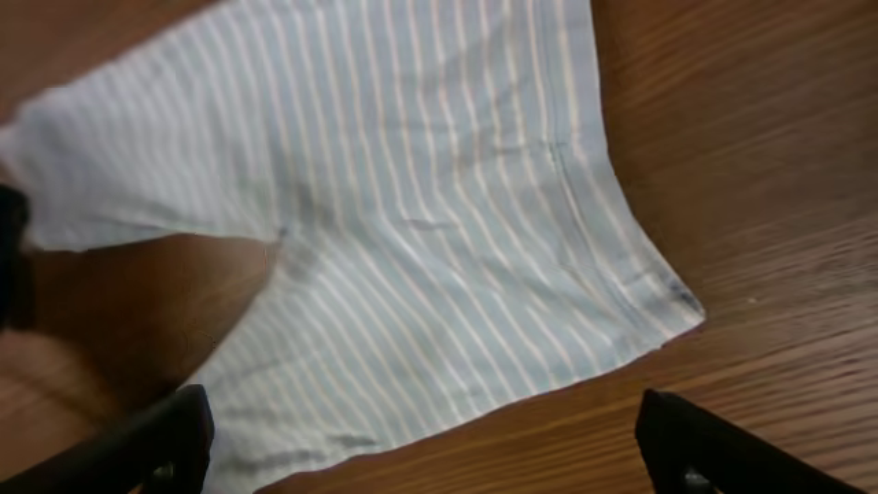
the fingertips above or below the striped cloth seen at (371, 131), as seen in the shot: below
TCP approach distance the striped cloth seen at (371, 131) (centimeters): 13.2
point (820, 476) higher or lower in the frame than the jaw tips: lower
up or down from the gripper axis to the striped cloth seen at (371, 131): up
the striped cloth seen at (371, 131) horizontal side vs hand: left
